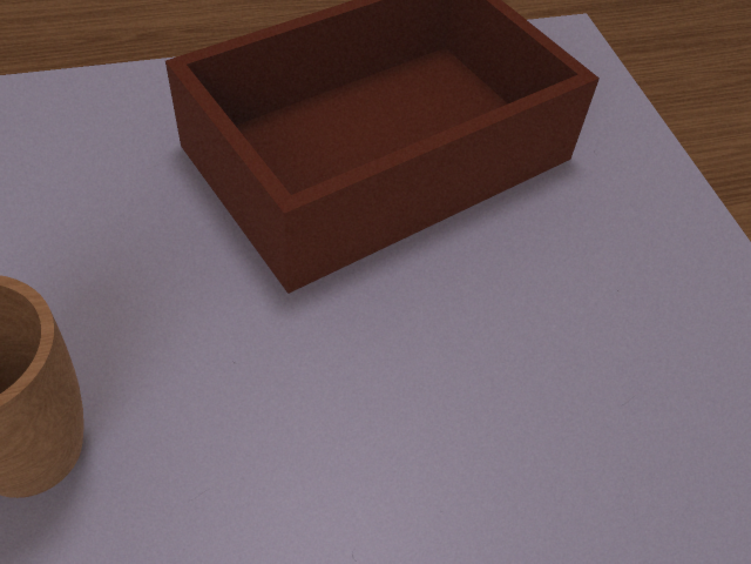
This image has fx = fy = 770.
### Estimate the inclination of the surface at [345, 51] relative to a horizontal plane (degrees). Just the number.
90

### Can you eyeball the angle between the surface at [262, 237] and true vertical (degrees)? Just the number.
0

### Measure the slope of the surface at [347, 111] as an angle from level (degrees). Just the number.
0

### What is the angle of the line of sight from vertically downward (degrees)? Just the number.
38

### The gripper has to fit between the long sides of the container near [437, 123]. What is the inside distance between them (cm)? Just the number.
11

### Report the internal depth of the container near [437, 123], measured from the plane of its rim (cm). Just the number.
5

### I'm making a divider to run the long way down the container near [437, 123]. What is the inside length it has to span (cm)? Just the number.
19

